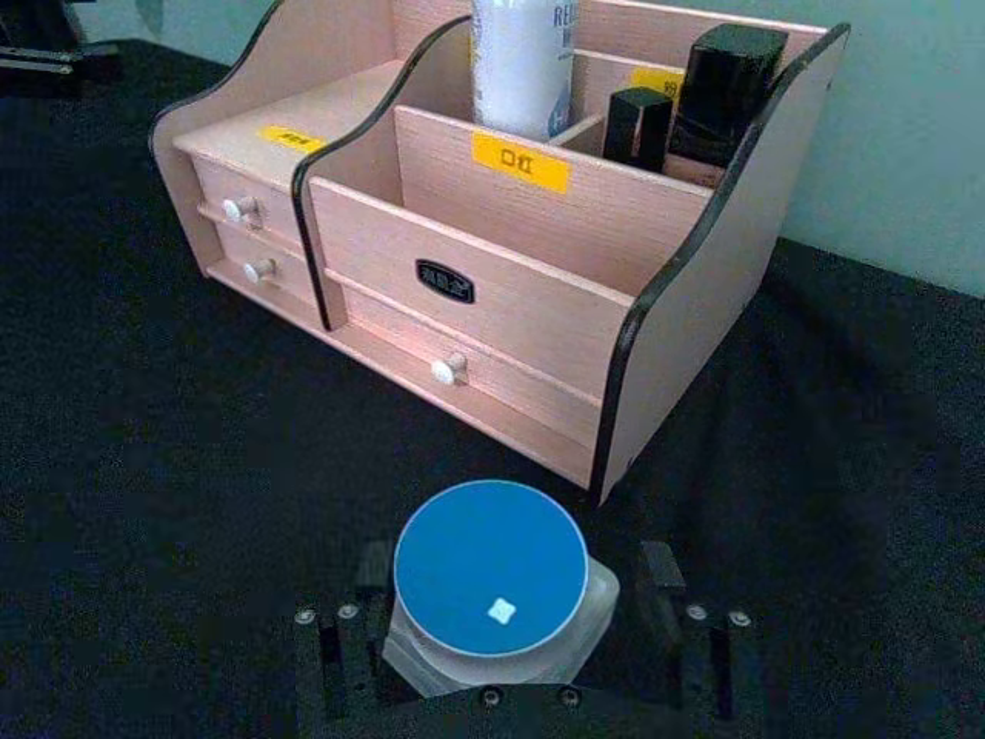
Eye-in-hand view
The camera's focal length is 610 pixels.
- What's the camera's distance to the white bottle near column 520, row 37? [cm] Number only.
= 24.5
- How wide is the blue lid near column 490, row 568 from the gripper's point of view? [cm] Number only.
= 5.2
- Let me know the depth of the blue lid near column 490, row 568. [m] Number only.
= 0.163
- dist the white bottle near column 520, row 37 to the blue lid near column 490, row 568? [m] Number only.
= 0.206
